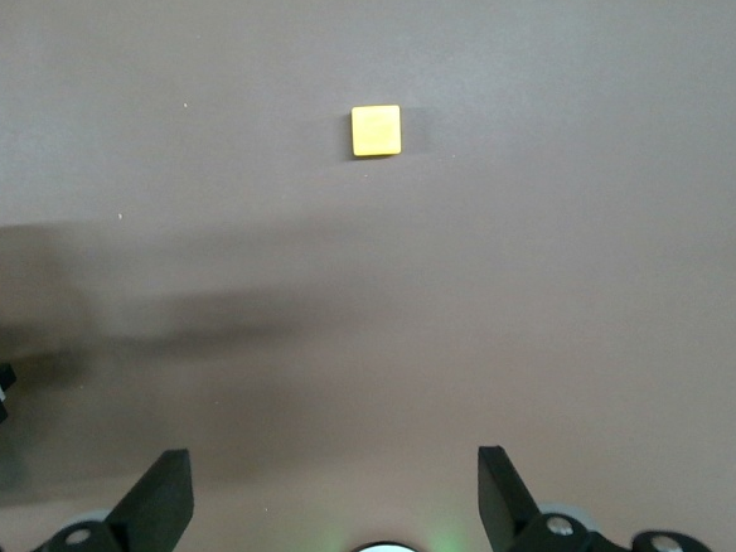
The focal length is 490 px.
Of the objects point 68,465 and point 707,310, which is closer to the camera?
point 707,310

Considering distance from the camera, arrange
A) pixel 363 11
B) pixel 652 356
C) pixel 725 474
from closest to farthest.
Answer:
pixel 363 11, pixel 652 356, pixel 725 474

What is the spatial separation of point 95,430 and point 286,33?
0.57m

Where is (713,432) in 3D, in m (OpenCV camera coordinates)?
(0.473, 0.215, 0.660)

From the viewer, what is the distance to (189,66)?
543 millimetres

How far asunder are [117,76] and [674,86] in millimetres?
630

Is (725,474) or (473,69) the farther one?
(725,474)

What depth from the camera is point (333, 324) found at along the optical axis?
0.62 m

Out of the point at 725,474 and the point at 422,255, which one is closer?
the point at 422,255

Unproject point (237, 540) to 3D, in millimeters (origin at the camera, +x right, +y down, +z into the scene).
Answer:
(-190, 384, 702)

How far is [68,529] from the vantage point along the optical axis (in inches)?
4.10

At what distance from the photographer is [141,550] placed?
118 mm

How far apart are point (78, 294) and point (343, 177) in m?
0.36

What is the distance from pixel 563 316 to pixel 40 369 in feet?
2.24

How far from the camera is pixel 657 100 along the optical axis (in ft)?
1.82

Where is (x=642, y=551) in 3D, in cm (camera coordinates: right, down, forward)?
(5.4, 5.4, 9.5)

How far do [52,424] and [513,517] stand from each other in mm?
725

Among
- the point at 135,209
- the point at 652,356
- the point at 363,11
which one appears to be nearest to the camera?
the point at 363,11

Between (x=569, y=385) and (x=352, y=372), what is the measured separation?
0.29 meters

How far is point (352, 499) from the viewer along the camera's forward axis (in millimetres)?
685

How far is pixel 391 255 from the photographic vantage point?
59.8 centimetres

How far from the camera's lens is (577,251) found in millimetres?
597

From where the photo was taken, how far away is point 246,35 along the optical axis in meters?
0.54
